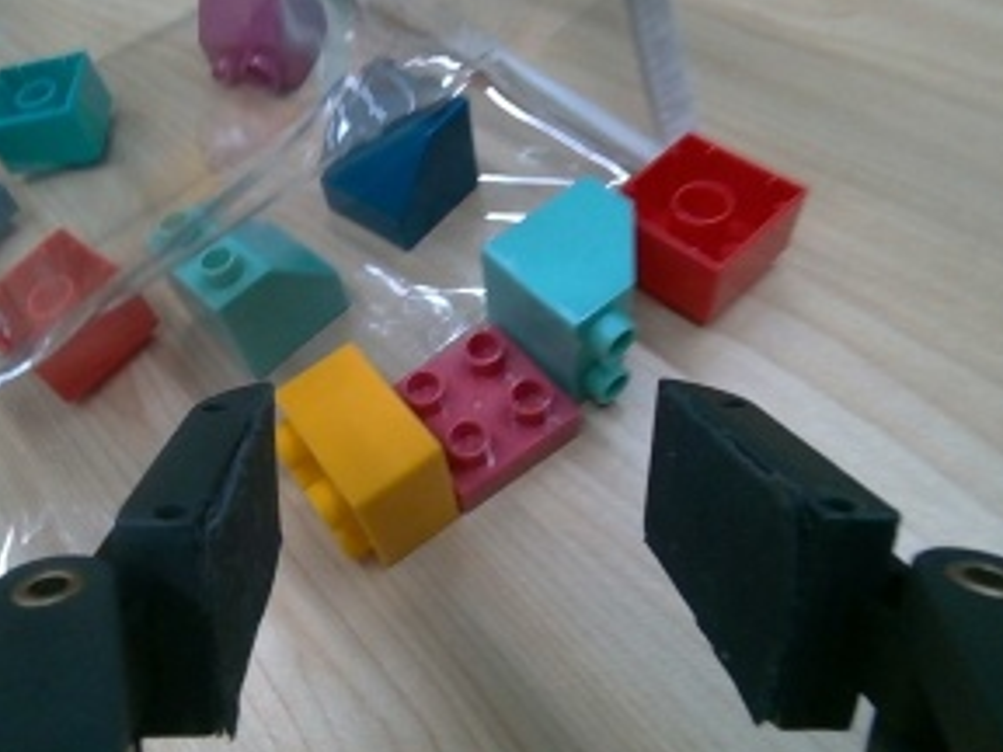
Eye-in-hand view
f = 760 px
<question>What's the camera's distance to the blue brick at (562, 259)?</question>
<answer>15.3 cm.</answer>
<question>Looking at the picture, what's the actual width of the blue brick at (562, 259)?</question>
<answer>3.0 cm.</answer>
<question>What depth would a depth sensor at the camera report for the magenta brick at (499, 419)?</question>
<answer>16.2 cm.</answer>
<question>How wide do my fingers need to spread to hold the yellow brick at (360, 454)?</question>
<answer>2.5 cm.</answer>
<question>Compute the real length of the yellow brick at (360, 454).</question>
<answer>4.1 cm.</answer>
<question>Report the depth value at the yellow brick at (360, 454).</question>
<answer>13.8 cm.</answer>
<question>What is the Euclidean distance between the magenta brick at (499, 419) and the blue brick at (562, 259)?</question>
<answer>3.6 cm.</answer>
